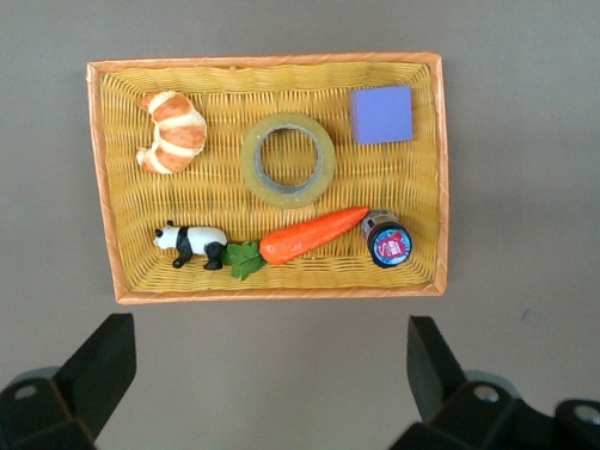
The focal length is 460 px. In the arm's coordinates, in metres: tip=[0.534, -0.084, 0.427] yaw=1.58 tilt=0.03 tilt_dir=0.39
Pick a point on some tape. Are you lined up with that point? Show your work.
Tape: at (276, 193)
Where the gripper would land: (289, 179)
Error right in the image ≈ -0.014 m
Error up in the image ≈ -0.011 m
Image right, in the arm's axes = (cos(yaw), sin(yaw)) = (cos(1.58), sin(1.58)) = (-0.009, 1.000)
Image up, in the arm's axes = (-sin(yaw), cos(yaw)) = (-1.000, -0.009)
Move = error right × image right + error up × image up = -0.014 × (-0.009, 1.000) + (-0.011) × (-1.000, -0.009) = (0.011, -0.014) m
Target = tip + move = (0.534, -0.084) + (0.011, -0.014) = (0.545, -0.098) m
Distance to move = √(0.011² + (-0.014)²) = 0.018 m
Lined up (within 0.02 m)? 0.018 < 0.02, so yes
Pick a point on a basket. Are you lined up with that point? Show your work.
Basket: at (400, 178)
Where the gripper would land: (289, 179)
Error right in the image ≈ 0.141 m
Error up in the image ≈ 0.000 m
Image right, in the arm's axes = (cos(yaw), sin(yaw)) = (cos(1.58), sin(1.58)) = (-0.009, 1.000)
Image up, in the arm's axes = (-sin(yaw), cos(yaw)) = (-1.000, -0.009)
Move = error right × image right + error up × image up = 0.141 × (-0.009, 1.000) + 0.000 × (-1.000, -0.009) = (-0.001, 0.141) m
Target = tip + move = (0.534, -0.084) + (-0.001, 0.141) = (0.533, 0.057) m
Distance to move = √((-0.001)² + 0.141²) = 0.141 m
Lined up (within 0.02 m)? 0.141 ≥ 0.02, so no
